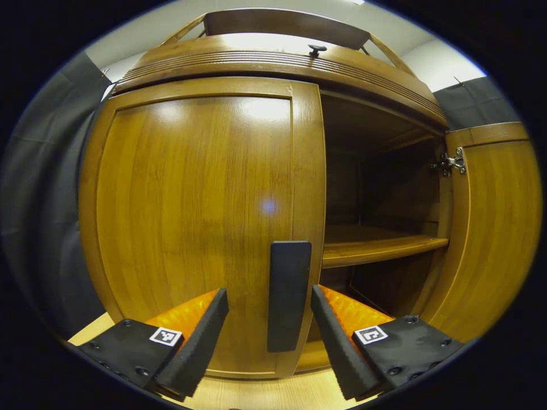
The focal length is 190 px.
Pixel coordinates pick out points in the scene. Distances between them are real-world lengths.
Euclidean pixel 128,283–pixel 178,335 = 146 millimetres
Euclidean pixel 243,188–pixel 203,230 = 57 millimetres
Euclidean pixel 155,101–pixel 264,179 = 157 millimetres
